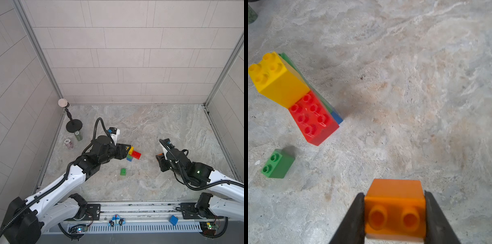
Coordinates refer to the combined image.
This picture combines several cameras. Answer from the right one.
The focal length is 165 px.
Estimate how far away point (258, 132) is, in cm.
29.4
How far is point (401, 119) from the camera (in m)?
0.268
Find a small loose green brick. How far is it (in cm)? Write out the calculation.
Pixel: (278, 163)
Edge pixels: (268, 159), (287, 171)
Apparent size = sqrt((287 - 268)**2 + (171 - 159)**2) = 22 px
Real size ~ 3.3 cm
Depth = focal length * real size / apparent size = 165 * 3.3 / 22 = 24.8 cm
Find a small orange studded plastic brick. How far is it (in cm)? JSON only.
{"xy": [395, 206], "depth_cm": 8.1}
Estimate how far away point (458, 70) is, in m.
0.291
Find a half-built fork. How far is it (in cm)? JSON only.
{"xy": [299, 100], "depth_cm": 18.4}
